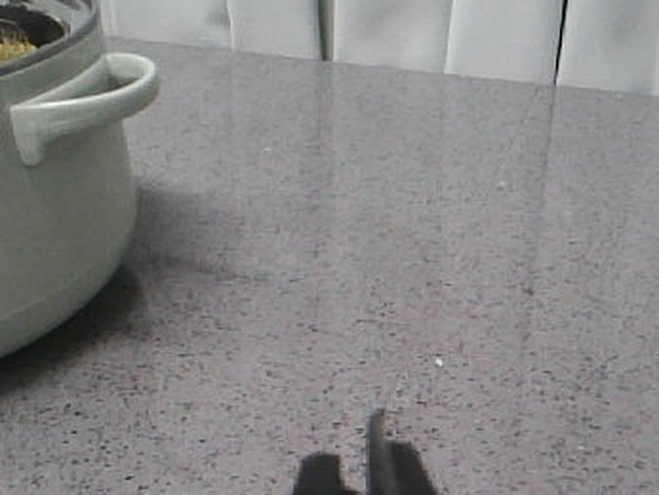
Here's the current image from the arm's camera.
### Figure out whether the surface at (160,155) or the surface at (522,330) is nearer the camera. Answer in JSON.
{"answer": "surface at (522,330)"}

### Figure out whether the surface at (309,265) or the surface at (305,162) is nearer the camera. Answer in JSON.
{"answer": "surface at (309,265)"}

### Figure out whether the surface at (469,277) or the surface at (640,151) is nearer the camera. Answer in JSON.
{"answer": "surface at (469,277)"}

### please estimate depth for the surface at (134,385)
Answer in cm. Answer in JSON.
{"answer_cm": 40.8}

